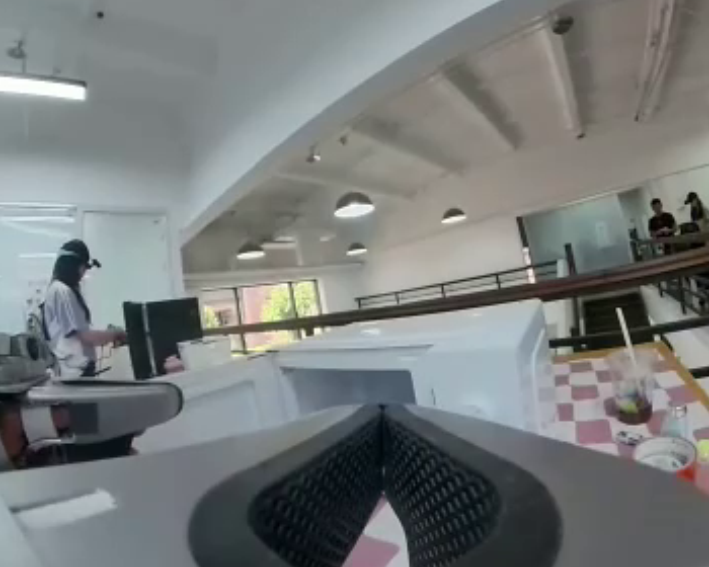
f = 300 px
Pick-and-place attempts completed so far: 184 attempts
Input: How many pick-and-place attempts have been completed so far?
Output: So far, 184 attempts have been completed.
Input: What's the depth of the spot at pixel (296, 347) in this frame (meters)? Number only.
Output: 0.5
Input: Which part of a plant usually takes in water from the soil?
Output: The roots usually take in water from the soil.
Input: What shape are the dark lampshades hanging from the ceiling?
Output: They are dome-shaped, like upside-down bowls.
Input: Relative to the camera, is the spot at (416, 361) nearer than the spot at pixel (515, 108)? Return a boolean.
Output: True
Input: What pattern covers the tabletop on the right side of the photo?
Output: It has a checked pattern of pinkish-red and white squares.
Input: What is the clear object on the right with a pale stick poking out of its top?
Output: A cup with a straw
